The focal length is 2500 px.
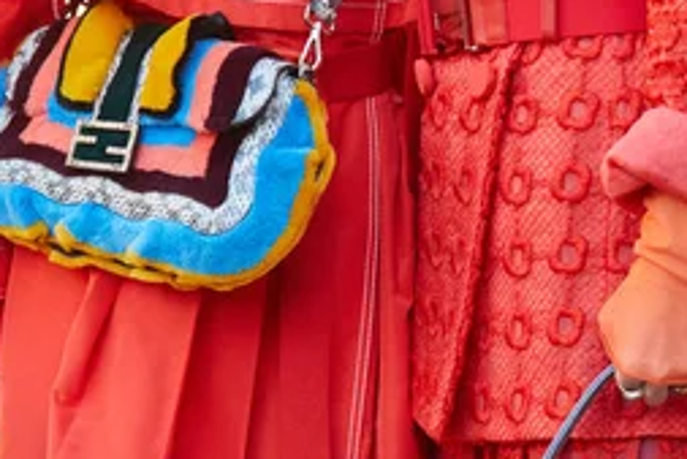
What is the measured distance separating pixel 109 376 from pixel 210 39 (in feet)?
1.04

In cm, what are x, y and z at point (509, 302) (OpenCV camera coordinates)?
(15, 6, 219)

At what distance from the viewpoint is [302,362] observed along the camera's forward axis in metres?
2.27

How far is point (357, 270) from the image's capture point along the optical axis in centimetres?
229

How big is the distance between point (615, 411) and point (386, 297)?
11.0 inches

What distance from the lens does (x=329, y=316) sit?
7.48 feet

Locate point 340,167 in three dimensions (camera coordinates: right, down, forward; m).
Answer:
(0.00, -0.06, 2.30)

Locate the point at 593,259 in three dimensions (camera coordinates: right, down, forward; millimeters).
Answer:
(216, 26, 2155)

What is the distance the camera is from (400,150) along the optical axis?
7.65ft

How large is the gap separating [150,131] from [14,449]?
32cm

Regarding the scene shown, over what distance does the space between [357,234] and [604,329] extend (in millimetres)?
306

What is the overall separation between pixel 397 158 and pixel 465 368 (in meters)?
0.23

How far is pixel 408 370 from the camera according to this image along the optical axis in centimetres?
229

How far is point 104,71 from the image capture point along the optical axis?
2274mm

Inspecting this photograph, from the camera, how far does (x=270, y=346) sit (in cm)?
229

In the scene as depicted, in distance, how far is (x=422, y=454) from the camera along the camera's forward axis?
90.2 inches

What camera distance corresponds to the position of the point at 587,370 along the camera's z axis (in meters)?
2.14

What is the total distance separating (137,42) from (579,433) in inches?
21.5
